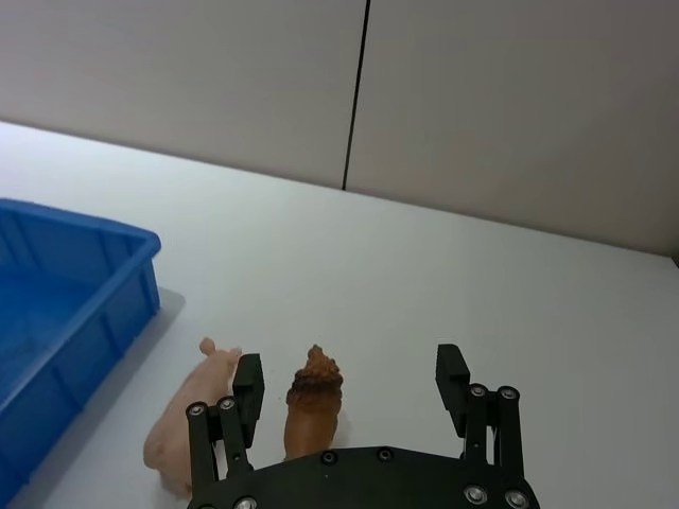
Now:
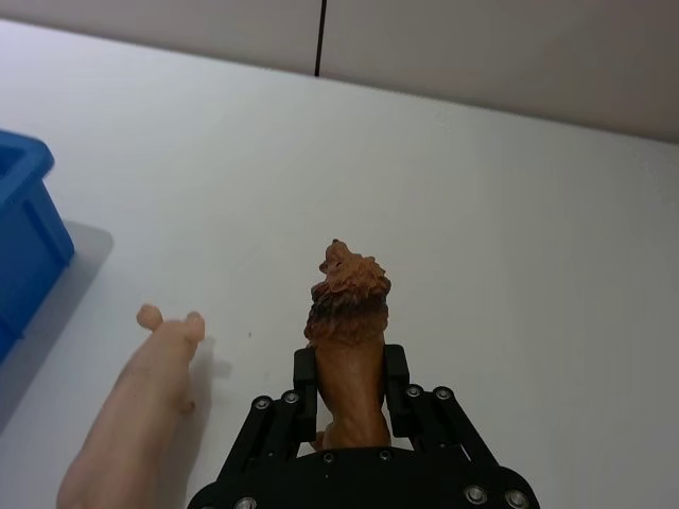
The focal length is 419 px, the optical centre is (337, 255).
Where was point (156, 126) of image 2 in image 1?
[222, 223]
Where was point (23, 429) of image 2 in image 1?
[119, 417]
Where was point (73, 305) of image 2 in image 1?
[155, 342]
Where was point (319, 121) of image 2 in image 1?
[341, 223]
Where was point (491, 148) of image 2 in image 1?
[476, 249]
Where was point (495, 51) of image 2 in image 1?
[481, 175]
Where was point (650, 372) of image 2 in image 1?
[580, 430]
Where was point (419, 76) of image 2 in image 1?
[423, 191]
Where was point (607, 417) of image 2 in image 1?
[535, 459]
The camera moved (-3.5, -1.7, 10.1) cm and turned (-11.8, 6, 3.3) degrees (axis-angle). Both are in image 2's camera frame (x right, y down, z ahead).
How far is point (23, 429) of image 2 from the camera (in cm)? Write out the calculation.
Match in image 1: (119, 417)
Lens distortion: small
Corrected for the turn = (119, 417) rotated by (11.8, -6, -3.3) degrees = (83, 344)
Parallax in y = 344 - 429 = -85 px
Pixels from centre = 344 - 255 = 89 px
Depth = (focal length · move down - pixels from centre · move ahead) / parallax = (419 · (-1.7) - 89 · 10.1) / (-85) = (-712.3 - 898.9) / (-85) = -1611.2 / (-85) = 19.0 cm
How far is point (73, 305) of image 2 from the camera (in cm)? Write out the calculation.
Match in image 1: (155, 342)
Lens distortion: small
Corrected for the turn = (155, 342) rotated by (11.8, -6, -3.3) degrees = (108, 268)
Parallax in y = 268 - 305 = -37 px
Pixels from centre = 268 - 255 = 13 px
Depth = (focal length · move down - pixels from centre · move ahead) / parallax = (419 · (-1.7) - 13 · 10.1) / (-37) = (-712.3 - 131.3) / (-37) = -843.6 / (-37) = 22.8 cm
